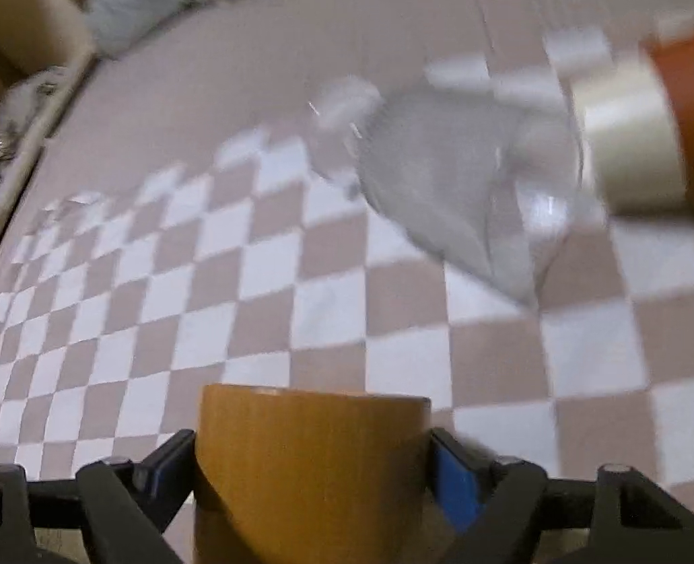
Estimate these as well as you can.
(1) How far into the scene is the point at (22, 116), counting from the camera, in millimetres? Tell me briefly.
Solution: The point at (22, 116) sits 734 mm from the camera.
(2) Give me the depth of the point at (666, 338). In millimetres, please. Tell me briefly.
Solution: The z-distance from the camera to the point at (666, 338) is 165 mm.
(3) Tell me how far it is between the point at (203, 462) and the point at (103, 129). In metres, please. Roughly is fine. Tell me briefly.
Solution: The point at (103, 129) lies at a distance from the point at (203, 462) of about 0.69 m.
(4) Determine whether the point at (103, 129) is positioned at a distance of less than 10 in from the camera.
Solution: no
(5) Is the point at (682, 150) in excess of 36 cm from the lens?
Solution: no
